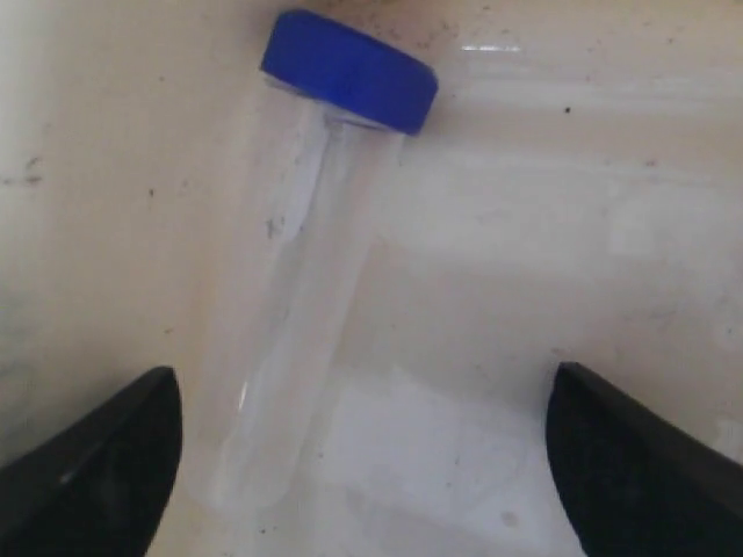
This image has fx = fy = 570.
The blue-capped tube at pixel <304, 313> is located 1.2 inches from the end effector's fingertips.
